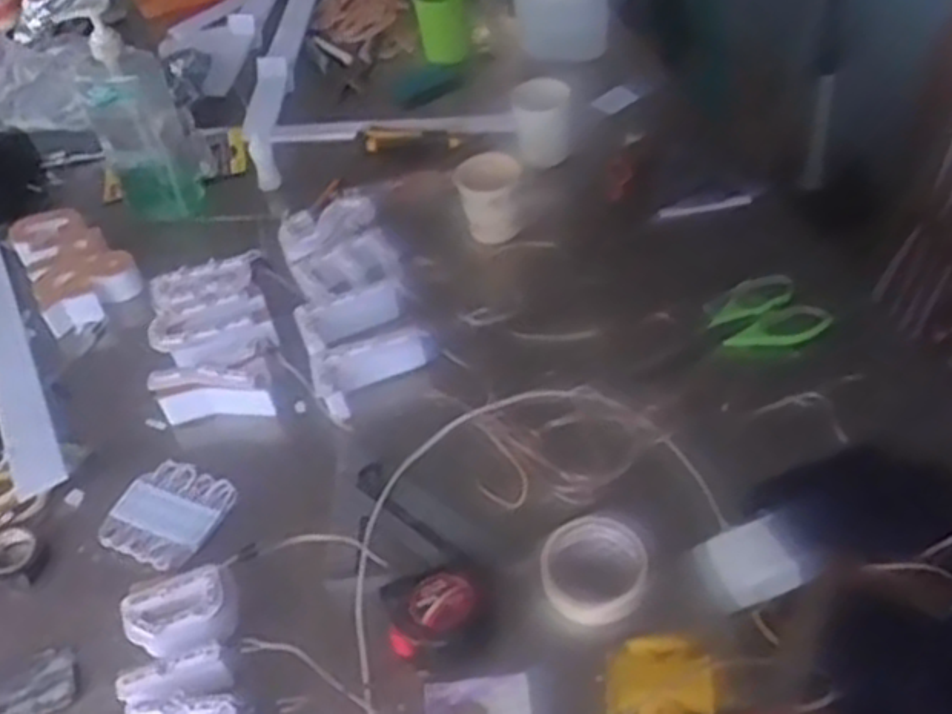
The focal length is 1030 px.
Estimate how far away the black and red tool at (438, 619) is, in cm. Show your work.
Edges: (388, 627), (482, 600)
True span parallel to the image plane ~ 8.0 cm
Apparent span = sqrt((482 - 388)**2 + (627 - 600)**2) = 98 px
Distance = focal length * true span / apparent span = 1030 * 8.0 / 98 = 84.1 cm
